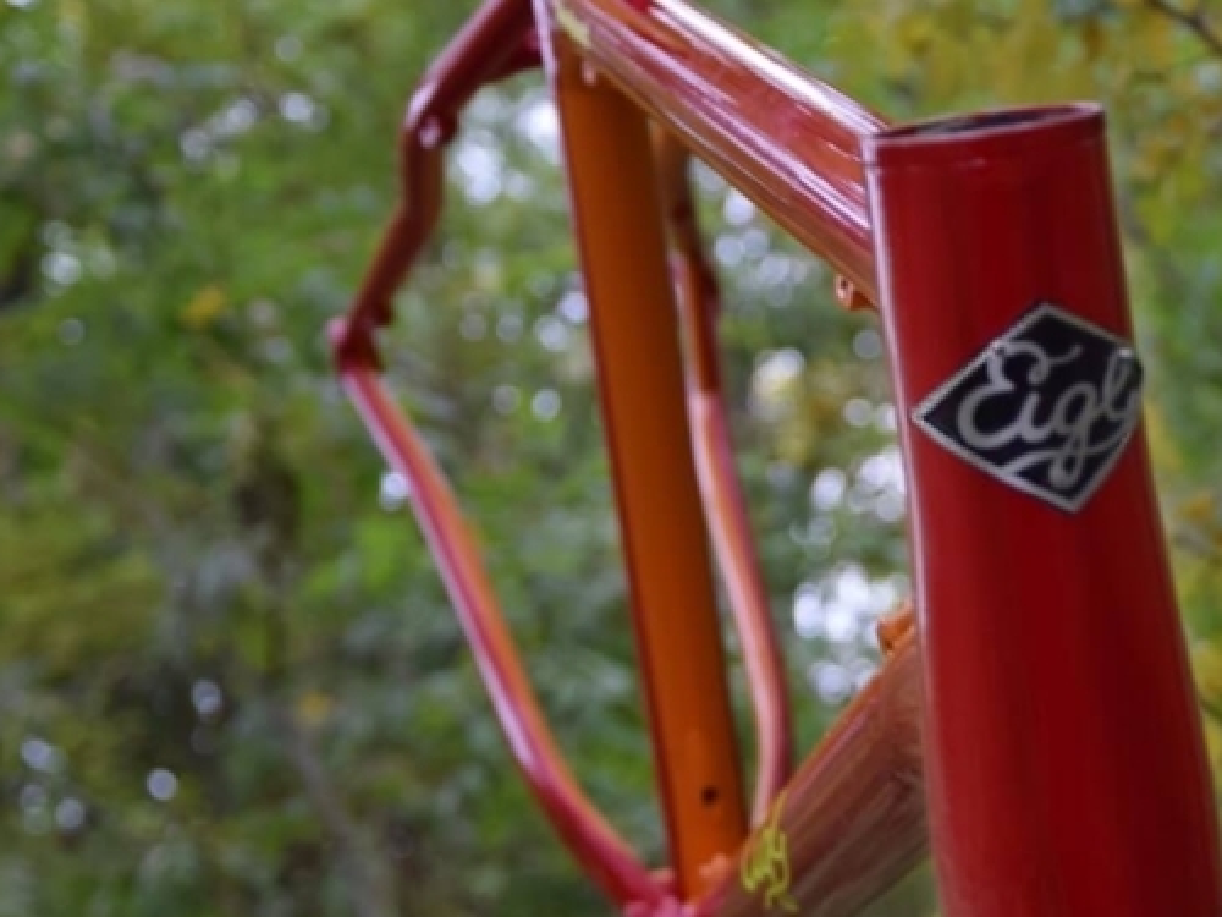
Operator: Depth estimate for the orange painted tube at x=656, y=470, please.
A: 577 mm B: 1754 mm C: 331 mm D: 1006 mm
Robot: B
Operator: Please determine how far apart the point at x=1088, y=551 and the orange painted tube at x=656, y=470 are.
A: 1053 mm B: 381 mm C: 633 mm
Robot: C
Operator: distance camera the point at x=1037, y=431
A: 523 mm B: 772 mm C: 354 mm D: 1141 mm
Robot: D
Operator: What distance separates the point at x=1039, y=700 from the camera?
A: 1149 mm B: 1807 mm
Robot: A
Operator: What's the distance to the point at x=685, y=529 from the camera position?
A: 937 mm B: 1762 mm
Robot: B
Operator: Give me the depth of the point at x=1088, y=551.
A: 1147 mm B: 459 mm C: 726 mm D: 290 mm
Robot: A
